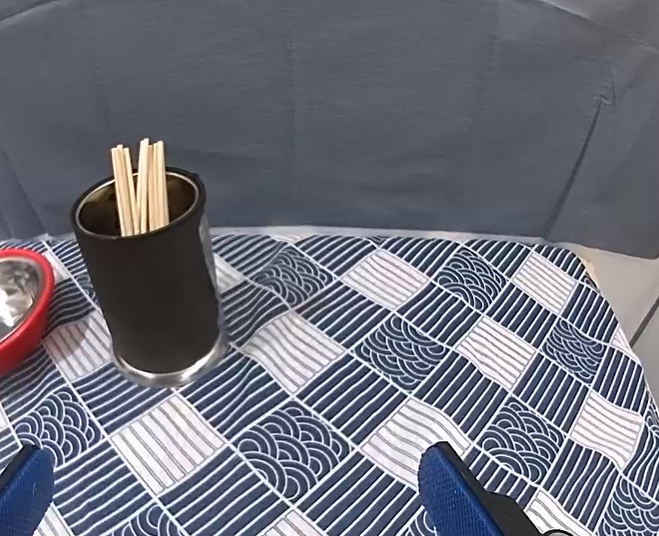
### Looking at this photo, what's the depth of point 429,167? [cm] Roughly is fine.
52

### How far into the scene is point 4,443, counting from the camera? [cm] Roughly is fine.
31

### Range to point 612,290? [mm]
531

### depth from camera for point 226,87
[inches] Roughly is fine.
17

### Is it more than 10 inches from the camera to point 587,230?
Yes

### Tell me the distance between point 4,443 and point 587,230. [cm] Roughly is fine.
74

